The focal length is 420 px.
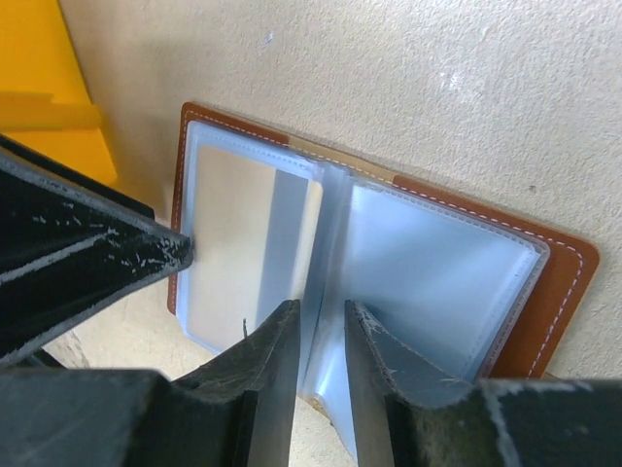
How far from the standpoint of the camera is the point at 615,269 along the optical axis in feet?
0.340

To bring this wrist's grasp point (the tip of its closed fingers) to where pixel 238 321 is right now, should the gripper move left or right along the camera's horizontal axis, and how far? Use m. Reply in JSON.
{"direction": "left", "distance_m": 0.035}

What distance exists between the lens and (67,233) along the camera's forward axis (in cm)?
13.7

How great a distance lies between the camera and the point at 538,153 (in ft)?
0.357

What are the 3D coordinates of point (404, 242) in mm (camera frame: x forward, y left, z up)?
(132, -30, -3)

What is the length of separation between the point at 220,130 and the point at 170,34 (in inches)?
2.09

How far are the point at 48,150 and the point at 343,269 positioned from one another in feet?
0.514

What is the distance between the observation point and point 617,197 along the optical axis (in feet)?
0.329

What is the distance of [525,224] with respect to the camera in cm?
11.3

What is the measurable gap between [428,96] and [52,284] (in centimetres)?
13.1

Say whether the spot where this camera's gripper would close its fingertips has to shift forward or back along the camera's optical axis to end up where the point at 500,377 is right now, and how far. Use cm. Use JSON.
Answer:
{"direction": "back", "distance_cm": 2.3}

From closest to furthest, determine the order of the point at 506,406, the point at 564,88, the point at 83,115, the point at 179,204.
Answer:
the point at 506,406, the point at 564,88, the point at 179,204, the point at 83,115

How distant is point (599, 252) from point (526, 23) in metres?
0.061

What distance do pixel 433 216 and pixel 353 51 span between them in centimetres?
5.9

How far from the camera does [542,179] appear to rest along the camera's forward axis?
0.359ft

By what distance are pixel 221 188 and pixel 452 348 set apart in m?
0.105

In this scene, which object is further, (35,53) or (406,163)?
(35,53)

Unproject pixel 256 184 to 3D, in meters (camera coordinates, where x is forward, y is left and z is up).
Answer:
(0.160, 0.020, 0.018)

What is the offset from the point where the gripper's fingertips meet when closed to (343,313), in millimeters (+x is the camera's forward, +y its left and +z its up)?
(3, -8, 0)

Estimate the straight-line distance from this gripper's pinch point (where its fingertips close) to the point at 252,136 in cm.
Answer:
7.2

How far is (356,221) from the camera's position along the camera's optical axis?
0.461ft

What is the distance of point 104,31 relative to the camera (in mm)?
210

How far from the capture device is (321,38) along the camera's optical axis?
140 mm

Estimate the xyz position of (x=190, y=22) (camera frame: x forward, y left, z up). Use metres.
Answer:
(0.174, 0.049, 0.086)

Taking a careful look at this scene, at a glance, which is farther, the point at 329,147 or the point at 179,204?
the point at 179,204

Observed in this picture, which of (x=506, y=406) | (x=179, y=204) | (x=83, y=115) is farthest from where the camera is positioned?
(x=83, y=115)

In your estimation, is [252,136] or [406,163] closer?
[406,163]
